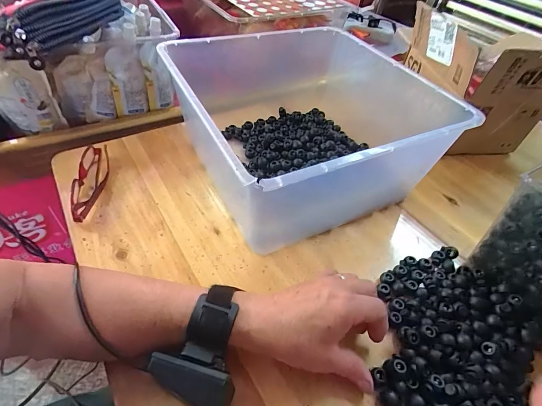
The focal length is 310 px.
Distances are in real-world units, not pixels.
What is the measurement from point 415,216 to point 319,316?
0.256m

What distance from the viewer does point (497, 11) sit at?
4.162ft

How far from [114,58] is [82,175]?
0.194 m

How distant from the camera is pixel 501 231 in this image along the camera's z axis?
0.329m

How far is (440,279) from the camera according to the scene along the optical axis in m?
0.354

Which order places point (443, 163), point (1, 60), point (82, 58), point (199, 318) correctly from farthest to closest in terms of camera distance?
point (443, 163)
point (82, 58)
point (1, 60)
point (199, 318)

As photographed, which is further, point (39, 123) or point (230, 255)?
point (39, 123)

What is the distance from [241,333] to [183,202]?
21.9 cm

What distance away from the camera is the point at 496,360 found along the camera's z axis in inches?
11.20

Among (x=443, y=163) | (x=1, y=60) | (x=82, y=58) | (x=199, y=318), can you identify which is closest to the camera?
(x=199, y=318)

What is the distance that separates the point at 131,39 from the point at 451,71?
0.482 m

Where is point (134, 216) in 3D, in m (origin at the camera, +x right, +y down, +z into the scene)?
(-0.173, 0.017, 0.396)

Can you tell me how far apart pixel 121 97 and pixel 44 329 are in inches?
15.33

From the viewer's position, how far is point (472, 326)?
30.6 centimetres

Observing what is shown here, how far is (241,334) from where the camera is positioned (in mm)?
251

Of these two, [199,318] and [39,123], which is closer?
[199,318]

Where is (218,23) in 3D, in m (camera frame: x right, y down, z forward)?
(-0.111, -0.381, 0.661)

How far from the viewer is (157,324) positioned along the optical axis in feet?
0.837

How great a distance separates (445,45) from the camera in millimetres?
482

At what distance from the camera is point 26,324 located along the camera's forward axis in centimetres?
24.3

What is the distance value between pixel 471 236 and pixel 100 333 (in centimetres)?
43.8

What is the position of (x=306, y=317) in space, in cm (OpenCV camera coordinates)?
(2.8, 9.2, 25.1)

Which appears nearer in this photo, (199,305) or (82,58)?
(199,305)
